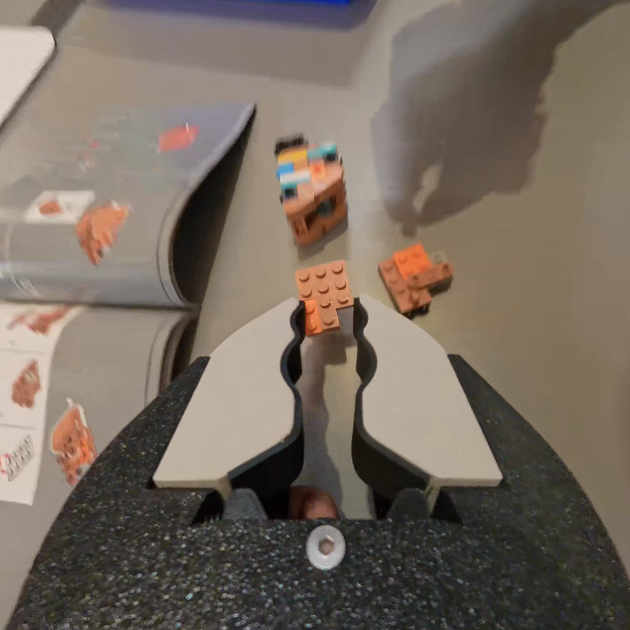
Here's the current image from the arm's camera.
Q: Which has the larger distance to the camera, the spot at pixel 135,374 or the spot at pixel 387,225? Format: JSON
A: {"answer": "spot at pixel 387,225"}
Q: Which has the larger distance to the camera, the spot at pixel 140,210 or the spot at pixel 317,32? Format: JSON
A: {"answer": "spot at pixel 317,32"}
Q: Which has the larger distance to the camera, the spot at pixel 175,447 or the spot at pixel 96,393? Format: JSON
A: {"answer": "spot at pixel 96,393"}
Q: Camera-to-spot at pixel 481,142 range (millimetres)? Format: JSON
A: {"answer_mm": 200}
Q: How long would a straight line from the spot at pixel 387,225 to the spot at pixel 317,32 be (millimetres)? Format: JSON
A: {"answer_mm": 187}
